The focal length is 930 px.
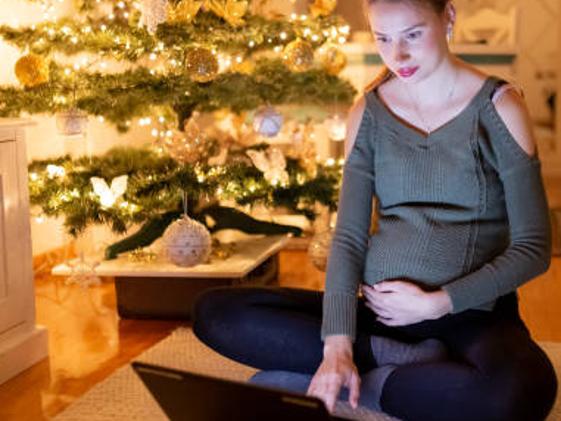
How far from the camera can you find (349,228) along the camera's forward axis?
1622 millimetres

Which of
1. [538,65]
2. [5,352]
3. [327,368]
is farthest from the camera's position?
[538,65]

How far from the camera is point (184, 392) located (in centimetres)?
135

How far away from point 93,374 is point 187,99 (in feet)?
2.98

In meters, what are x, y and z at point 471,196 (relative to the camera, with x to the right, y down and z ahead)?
(0.33, -0.02, 1.57)

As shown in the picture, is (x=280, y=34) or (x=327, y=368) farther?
(x=280, y=34)

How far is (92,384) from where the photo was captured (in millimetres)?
2032

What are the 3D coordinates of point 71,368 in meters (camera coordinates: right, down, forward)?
(-0.48, 0.36, 2.15)

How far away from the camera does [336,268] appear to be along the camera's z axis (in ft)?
5.18

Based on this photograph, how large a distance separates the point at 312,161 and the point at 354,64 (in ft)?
4.56

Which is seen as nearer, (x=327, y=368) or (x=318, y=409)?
(x=318, y=409)

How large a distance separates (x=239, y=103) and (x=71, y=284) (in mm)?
813

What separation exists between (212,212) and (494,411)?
4.87 ft

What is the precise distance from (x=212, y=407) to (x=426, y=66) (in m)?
0.65

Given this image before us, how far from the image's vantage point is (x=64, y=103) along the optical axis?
2.57 metres

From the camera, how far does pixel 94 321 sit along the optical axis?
257cm

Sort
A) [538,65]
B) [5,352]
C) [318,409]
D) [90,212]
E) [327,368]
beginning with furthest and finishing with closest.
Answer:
1. [538,65]
2. [90,212]
3. [5,352]
4. [327,368]
5. [318,409]

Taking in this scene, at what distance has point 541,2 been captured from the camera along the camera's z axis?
5.78 meters

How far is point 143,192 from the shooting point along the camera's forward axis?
2603 millimetres

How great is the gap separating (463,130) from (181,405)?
2.12 feet

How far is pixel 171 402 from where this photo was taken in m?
1.41

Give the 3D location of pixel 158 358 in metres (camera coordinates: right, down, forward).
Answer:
(-0.28, 0.34, 2.17)

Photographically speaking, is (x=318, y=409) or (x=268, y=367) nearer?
(x=318, y=409)
